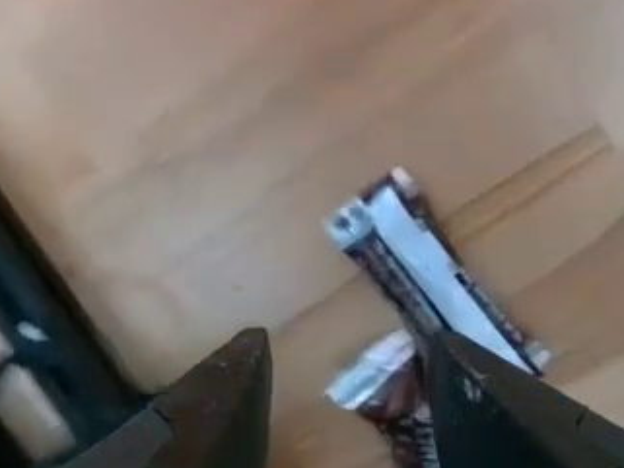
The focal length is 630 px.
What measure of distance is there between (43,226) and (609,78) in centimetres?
18.6

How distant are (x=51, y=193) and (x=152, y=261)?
4.2cm

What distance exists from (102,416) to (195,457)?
15.9 cm

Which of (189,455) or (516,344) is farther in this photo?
(516,344)

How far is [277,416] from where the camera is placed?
0.215 meters

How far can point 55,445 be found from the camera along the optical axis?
0.721 feet

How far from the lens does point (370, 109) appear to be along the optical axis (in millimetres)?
195

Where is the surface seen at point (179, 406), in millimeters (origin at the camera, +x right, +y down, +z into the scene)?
(-16, 21, 74)

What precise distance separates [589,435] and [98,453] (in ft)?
0.172

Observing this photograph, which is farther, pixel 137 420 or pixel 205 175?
pixel 205 175

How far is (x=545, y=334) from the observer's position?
20.0cm

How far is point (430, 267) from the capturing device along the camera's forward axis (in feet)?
0.646

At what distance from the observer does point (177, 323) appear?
214mm

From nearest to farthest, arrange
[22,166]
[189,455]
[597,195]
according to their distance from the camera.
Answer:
1. [189,455]
2. [597,195]
3. [22,166]

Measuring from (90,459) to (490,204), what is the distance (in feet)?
0.515

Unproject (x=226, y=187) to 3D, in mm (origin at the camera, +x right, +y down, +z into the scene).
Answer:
(-28, -15, 205)

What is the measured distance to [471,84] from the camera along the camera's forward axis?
0.190 m

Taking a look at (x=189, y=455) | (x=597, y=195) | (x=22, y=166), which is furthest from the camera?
(x=22, y=166)

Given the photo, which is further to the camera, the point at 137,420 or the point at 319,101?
the point at 319,101

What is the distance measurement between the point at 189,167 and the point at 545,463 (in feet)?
0.525

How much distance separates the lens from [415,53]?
19.1cm

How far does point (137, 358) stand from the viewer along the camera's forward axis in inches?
8.61

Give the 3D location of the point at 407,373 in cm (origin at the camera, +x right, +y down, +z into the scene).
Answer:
(3.0, 4.4, 19.9)
